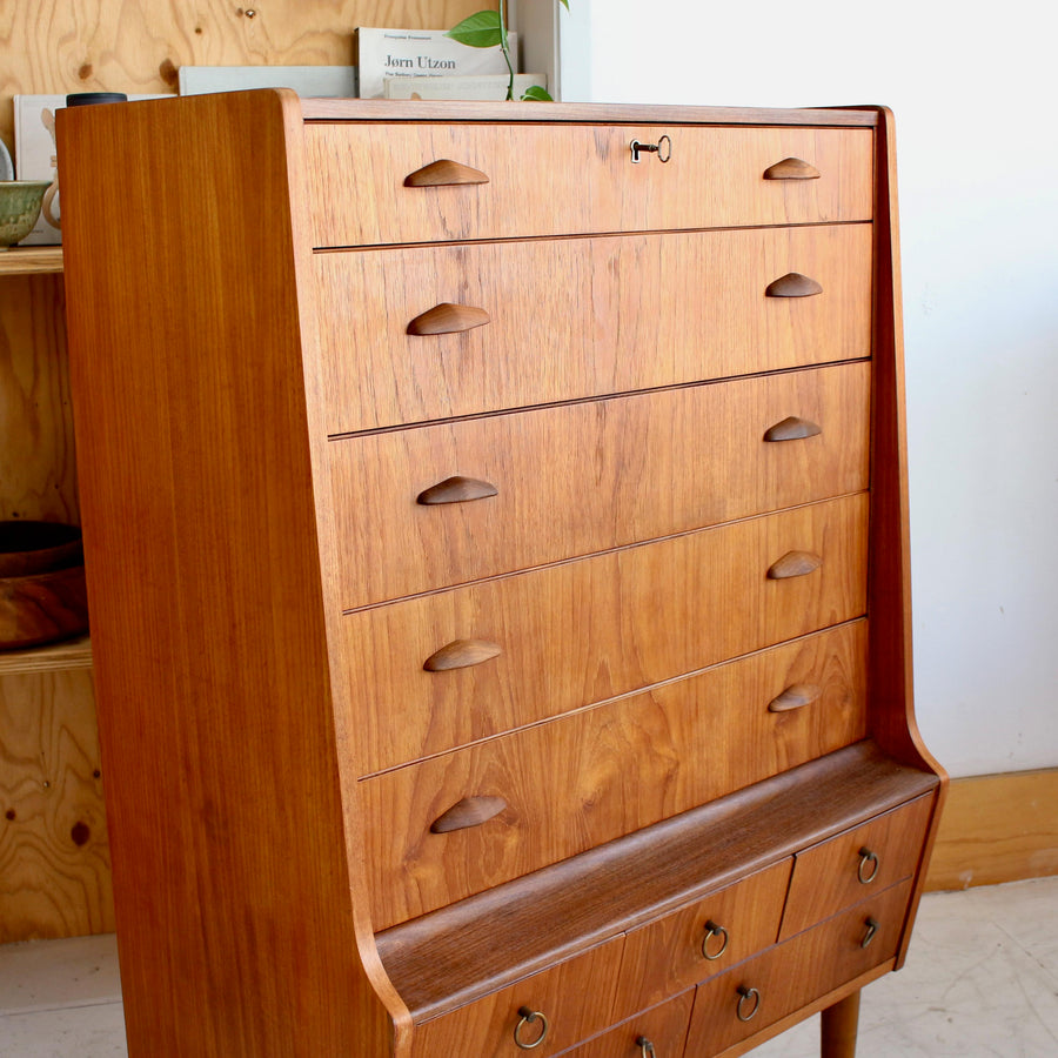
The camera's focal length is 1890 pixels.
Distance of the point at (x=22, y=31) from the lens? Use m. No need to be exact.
roughly 2.5 m
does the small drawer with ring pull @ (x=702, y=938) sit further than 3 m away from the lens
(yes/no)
no
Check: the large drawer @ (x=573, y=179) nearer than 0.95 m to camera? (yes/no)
no
